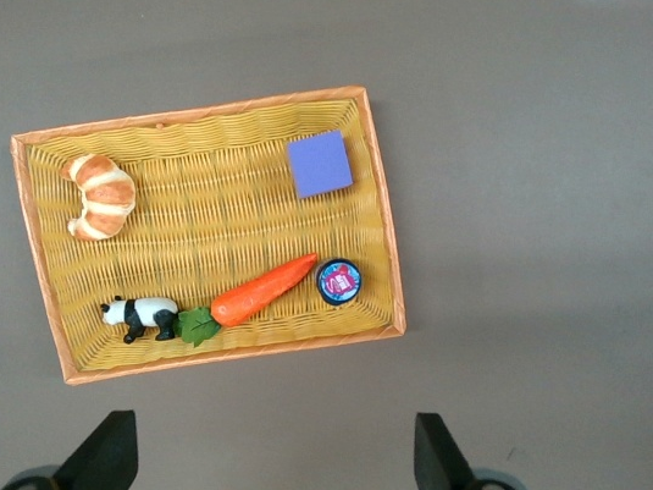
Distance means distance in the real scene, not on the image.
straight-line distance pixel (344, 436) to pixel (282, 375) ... 11.5cm
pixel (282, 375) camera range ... 59.7cm
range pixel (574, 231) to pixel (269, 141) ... 40.4cm
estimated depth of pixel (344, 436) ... 60.7cm
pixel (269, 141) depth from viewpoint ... 57.8cm
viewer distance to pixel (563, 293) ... 62.0cm
